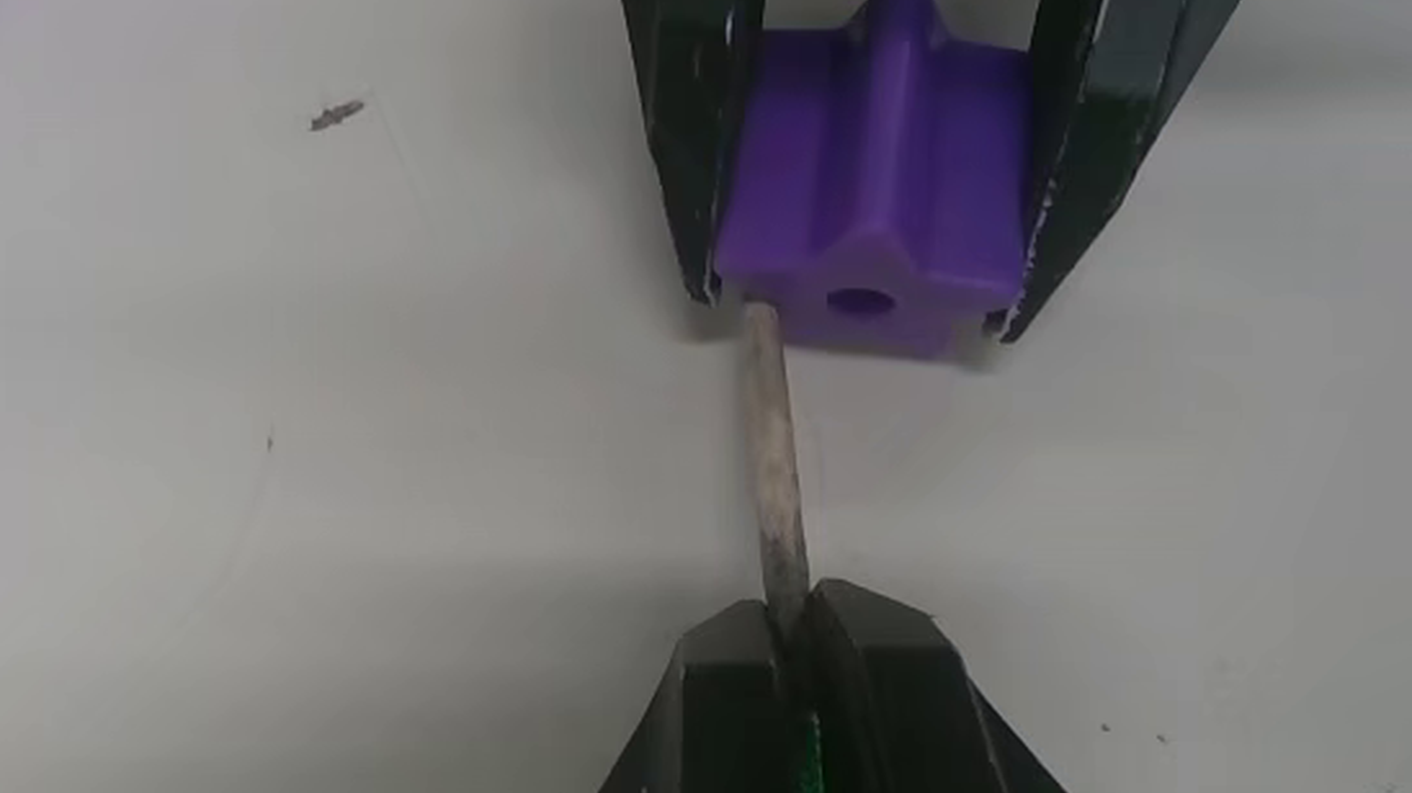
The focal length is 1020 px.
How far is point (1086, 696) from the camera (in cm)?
11.0
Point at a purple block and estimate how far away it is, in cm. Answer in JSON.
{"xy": [885, 148], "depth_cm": 9.7}
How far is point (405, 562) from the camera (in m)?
0.118
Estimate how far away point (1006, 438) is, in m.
0.116
